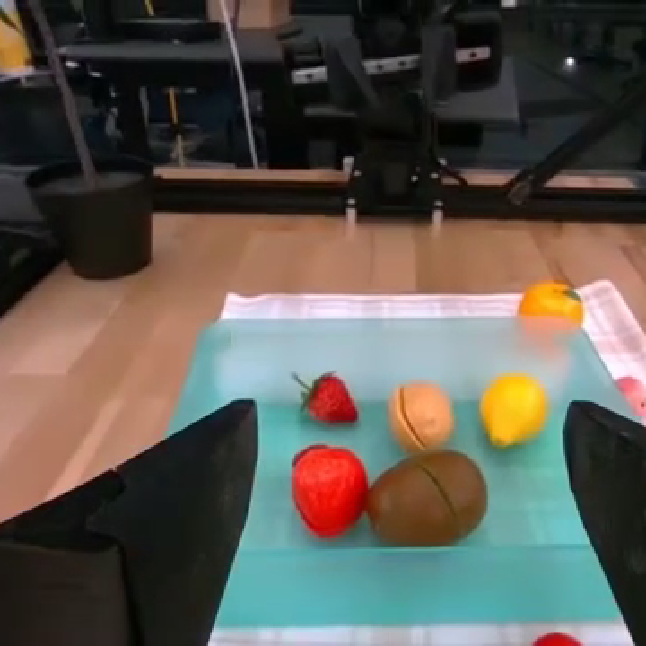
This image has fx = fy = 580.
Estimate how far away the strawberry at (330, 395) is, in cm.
39.5
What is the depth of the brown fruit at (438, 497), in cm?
30.7
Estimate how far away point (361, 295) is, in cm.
57.1
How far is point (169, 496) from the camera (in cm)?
7.1
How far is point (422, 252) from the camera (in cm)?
65.3
